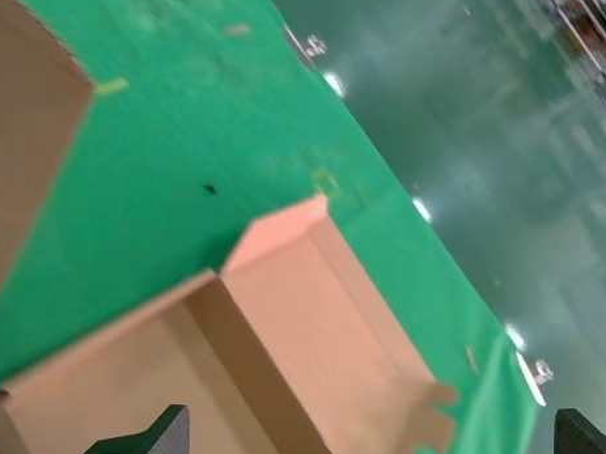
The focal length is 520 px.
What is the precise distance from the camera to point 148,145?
510mm

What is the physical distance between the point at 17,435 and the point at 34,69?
23.0 centimetres

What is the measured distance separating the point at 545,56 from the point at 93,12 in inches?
168.78

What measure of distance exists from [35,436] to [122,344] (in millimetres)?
82

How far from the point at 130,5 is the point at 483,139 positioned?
243.9cm

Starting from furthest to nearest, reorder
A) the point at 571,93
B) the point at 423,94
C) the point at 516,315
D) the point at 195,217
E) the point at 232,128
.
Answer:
the point at 571,93, the point at 423,94, the point at 516,315, the point at 232,128, the point at 195,217

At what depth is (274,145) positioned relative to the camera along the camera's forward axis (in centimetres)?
61.8

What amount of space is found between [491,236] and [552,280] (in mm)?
453

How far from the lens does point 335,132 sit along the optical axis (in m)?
0.708

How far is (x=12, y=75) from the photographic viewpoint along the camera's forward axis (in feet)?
0.617

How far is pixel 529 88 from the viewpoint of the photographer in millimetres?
3609

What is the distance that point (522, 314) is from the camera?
211.3cm

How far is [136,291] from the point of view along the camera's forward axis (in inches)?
17.30

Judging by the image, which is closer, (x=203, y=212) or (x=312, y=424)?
(x=312, y=424)

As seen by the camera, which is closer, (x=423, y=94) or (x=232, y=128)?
(x=232, y=128)

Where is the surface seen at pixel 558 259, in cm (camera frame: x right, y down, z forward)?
(132.1, 17.1, 256.9)

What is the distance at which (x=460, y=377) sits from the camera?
0.635 m

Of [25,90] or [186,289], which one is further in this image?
[186,289]

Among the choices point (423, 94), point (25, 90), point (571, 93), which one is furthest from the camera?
point (571, 93)

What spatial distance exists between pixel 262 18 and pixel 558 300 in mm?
2168

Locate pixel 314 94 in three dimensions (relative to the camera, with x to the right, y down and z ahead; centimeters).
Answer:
(1.7, -18.7, 71.6)

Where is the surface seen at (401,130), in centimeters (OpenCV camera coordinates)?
(42.8, -42.2, 219.2)

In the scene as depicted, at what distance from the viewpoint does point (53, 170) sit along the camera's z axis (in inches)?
8.57
